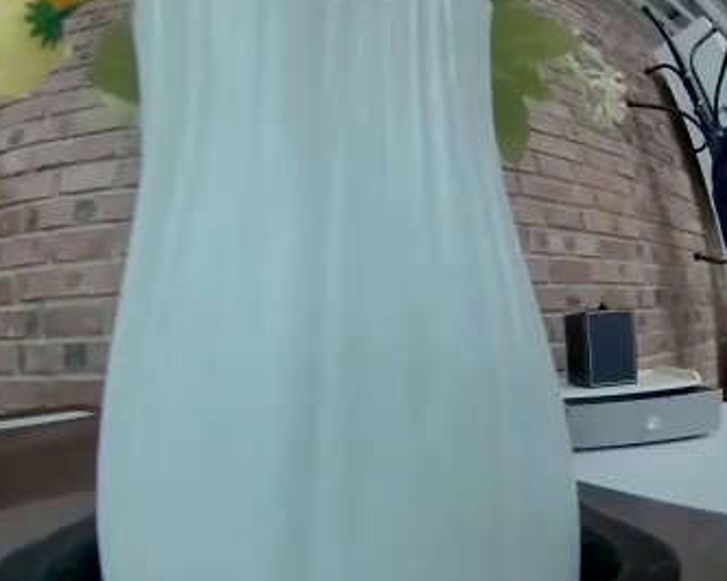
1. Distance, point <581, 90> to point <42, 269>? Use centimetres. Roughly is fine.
132 centimetres.
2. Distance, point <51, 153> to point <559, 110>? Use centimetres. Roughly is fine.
111 centimetres.
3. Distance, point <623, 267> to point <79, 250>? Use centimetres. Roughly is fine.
113 centimetres.
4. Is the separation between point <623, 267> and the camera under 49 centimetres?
Nope.
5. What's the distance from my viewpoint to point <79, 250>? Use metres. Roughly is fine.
0.42 metres.
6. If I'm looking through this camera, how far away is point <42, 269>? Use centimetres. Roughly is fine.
40 centimetres.
